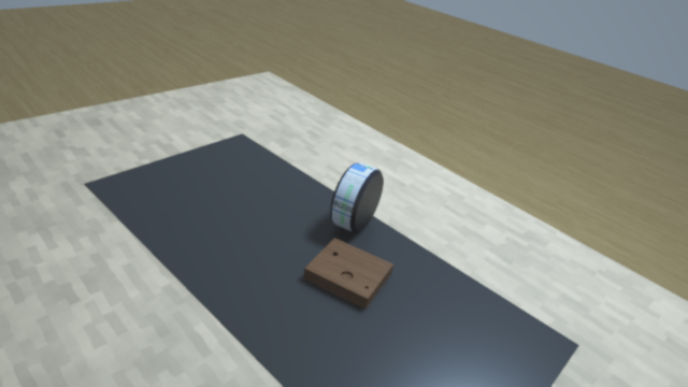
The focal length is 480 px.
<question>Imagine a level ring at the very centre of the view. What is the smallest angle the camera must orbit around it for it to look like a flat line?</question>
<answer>34°</answer>
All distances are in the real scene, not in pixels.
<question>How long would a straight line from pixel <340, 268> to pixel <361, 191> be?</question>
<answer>0.09 m</answer>
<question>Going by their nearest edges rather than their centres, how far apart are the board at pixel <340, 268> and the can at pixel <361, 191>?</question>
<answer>0.02 m</answer>
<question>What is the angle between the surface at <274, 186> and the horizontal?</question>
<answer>0°</answer>
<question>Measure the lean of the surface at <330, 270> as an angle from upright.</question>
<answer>90°</answer>
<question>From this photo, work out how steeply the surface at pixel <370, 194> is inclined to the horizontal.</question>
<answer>90°</answer>
